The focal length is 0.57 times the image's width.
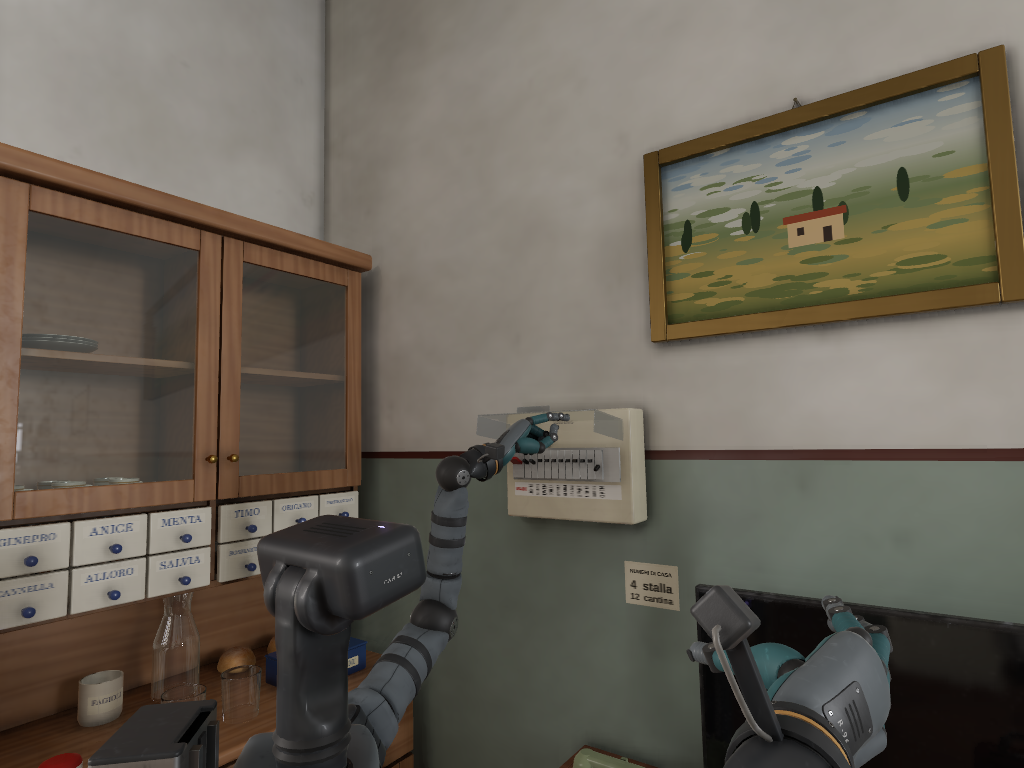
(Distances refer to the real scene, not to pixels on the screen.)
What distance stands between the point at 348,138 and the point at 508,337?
3.151 feet

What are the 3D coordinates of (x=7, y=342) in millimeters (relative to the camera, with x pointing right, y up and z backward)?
(-900, 74, -1067)

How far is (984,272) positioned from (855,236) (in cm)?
20.2

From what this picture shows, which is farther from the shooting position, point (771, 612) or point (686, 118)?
point (686, 118)

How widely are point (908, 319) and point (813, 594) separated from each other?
518 mm

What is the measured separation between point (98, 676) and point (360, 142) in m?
1.596

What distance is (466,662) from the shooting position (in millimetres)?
1543

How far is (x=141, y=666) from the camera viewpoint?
1445 millimetres

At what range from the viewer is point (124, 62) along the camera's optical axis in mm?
1527

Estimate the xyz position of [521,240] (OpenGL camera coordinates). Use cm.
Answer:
(2.4, 36.6, -152.4)

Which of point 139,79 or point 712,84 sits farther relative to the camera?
point 139,79

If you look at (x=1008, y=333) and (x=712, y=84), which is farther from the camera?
(x=712, y=84)

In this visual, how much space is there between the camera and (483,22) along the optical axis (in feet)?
5.390

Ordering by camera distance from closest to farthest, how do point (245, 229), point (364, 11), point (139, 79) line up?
point (245, 229) < point (139, 79) < point (364, 11)

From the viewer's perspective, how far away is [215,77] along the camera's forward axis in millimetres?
1725

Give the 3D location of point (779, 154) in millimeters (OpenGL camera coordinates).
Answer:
(522, 448, -1166)

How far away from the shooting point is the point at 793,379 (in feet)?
3.722

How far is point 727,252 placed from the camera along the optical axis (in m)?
1.213

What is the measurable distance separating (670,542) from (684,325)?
454 millimetres

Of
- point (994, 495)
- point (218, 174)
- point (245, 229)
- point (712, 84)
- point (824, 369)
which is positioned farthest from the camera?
point (218, 174)

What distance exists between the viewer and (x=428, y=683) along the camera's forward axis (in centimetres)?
161.3

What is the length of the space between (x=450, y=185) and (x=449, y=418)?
653mm

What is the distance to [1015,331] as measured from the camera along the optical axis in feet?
3.119
